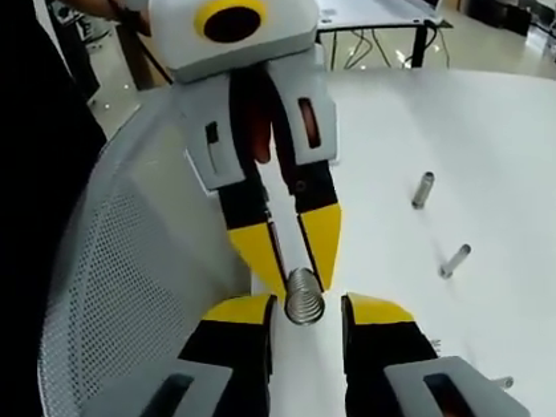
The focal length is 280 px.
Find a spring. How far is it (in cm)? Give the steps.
Pixel: (303, 298)
Edges: (285, 296), (323, 296)
Size in pixels = 323 - 285 = 38 px
Actual size: about 1.8 cm
Distance from the camera = focal length * actual size / size in pixels = 280 * 1.8 / 38 = 13.3 cm
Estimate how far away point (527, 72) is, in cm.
234.9
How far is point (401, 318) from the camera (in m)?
0.080
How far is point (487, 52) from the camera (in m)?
2.630
